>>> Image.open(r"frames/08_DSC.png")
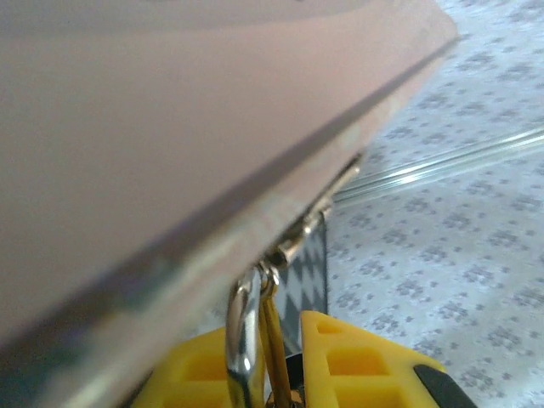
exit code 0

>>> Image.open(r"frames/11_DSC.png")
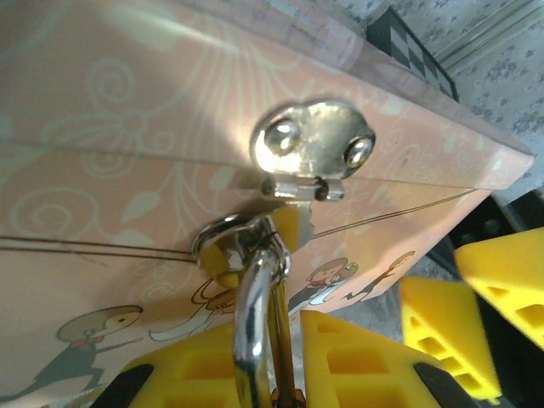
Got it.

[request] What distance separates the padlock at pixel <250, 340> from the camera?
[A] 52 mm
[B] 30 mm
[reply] A
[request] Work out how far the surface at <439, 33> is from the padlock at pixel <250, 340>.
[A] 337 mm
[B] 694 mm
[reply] B
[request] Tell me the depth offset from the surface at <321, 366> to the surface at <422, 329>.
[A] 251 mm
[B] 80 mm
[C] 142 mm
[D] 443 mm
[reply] B
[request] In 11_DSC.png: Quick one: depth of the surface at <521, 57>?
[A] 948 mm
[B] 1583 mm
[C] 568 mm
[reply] C
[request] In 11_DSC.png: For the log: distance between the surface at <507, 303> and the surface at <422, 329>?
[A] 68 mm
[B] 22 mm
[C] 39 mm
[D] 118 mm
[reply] C
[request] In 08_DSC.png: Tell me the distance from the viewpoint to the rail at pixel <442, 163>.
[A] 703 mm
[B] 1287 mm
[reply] A
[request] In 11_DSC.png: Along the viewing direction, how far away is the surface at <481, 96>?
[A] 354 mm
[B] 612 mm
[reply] B
